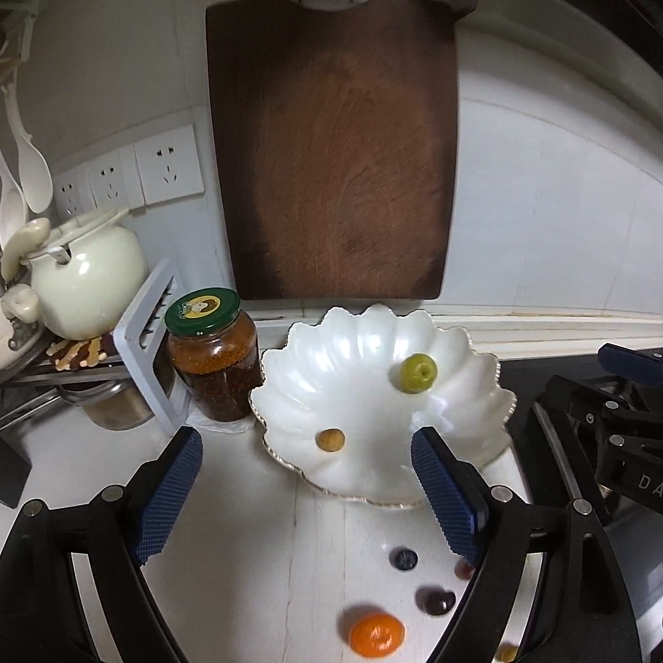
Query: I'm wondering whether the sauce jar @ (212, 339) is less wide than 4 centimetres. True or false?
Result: False.
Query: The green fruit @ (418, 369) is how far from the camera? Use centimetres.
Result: Approximately 35.3 centimetres.
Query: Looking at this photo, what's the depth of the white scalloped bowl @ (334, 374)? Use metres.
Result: Close to 0.404 metres.
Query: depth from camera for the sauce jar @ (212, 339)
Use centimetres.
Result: Its depth is about 29.9 centimetres.
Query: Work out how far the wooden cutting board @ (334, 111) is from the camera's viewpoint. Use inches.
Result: Depth: 10.0 inches.
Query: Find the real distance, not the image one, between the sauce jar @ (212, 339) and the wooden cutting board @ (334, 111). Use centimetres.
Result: Around 26.6 centimetres.
